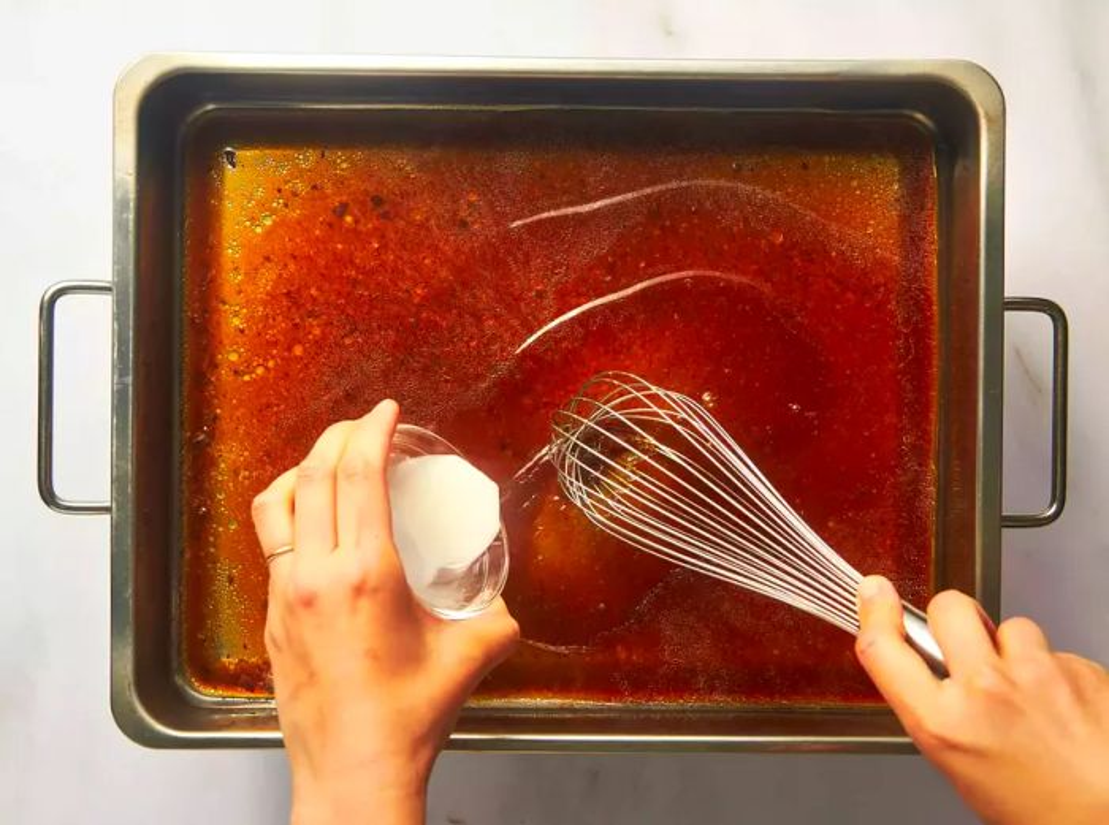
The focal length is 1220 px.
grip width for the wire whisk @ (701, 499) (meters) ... 0.064
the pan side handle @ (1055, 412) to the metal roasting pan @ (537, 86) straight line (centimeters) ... 27.3
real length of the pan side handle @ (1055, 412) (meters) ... 0.100
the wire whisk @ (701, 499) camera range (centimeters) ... 57.7
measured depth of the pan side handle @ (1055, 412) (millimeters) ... 543
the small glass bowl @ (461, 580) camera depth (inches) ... 20.4
